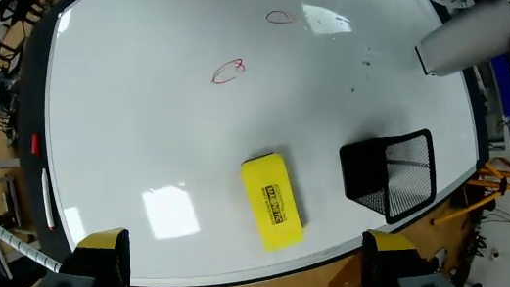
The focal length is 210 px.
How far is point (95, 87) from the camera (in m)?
0.252
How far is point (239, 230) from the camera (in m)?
0.244
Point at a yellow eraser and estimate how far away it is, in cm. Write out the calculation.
Pixel: (265, 178)
Opposite edges: (252, 208), (293, 195)
Span in the image = sqrt((293 - 252)**2 + (208 - 195)**2) = 43 px
Actual span ~ 4.8 cm
Depth = focal length * actual span / span in the image = 210 * 4.8 / 43 = 23.4 cm
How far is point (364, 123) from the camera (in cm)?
24.7
